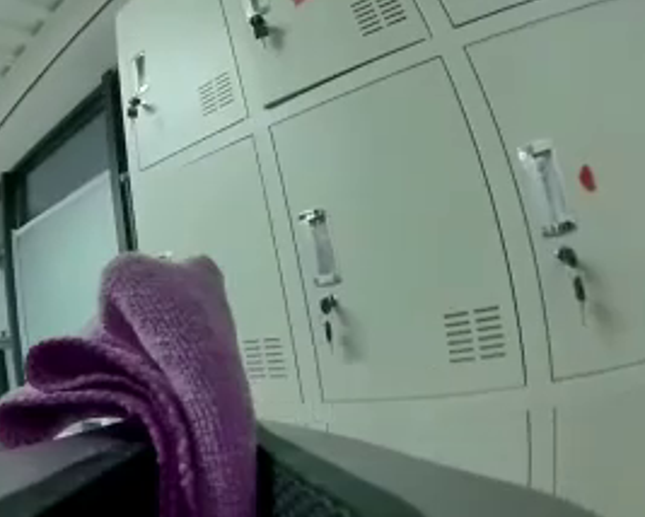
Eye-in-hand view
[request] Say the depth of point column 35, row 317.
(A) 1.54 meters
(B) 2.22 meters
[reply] B
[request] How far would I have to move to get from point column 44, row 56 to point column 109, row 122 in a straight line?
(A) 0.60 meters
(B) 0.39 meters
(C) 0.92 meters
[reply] A
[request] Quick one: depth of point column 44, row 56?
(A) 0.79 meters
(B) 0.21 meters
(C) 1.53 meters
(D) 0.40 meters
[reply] C
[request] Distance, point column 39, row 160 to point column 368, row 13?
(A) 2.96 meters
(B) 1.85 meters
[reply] A
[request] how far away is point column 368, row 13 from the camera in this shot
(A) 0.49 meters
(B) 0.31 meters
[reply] A
